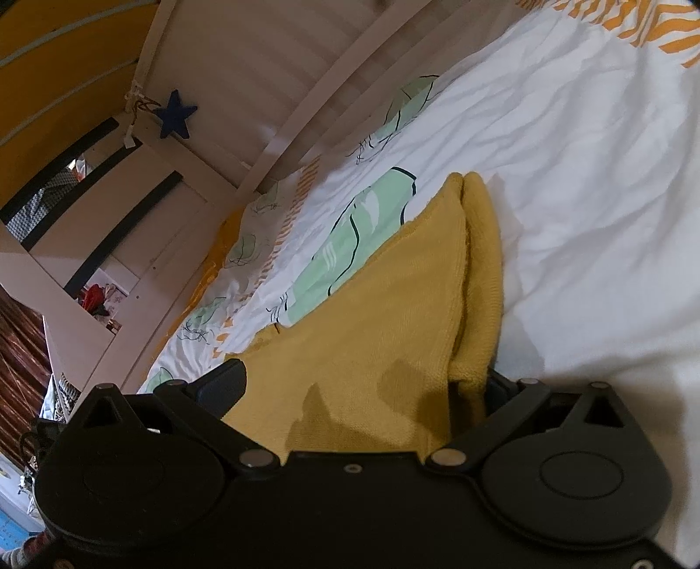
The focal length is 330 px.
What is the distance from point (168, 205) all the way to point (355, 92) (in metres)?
0.848

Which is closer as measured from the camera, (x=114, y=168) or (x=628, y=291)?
(x=628, y=291)

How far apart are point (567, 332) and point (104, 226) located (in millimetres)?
1320

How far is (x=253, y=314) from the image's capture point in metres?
0.549

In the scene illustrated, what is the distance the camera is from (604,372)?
0.069m

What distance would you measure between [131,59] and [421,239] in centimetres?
143.4

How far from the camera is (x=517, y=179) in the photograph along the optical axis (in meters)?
0.164

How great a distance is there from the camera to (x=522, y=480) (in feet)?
0.151

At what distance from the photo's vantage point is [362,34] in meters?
0.764

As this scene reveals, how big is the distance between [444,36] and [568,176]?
832 millimetres

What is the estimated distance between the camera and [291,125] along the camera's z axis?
40.89 inches

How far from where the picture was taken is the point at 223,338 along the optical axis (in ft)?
2.022

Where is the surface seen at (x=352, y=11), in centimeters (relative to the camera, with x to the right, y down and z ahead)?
(-0.6, -81.7, 71.3)

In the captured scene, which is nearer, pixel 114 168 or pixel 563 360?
pixel 563 360

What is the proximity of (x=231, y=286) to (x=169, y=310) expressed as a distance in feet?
1.255

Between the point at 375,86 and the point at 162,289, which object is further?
the point at 162,289

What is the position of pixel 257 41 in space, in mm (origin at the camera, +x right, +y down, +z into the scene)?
(-333, -834, 844)

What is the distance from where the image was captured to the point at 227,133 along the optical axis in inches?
45.73

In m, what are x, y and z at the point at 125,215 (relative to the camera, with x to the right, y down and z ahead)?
(-0.875, -0.273, 0.999)

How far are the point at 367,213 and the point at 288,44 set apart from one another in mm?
894

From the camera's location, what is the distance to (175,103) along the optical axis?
106.1cm

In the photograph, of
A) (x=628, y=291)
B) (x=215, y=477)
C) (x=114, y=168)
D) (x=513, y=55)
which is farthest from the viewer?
(x=114, y=168)

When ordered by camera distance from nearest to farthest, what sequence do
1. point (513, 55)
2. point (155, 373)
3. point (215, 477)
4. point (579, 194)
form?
point (215, 477)
point (579, 194)
point (513, 55)
point (155, 373)
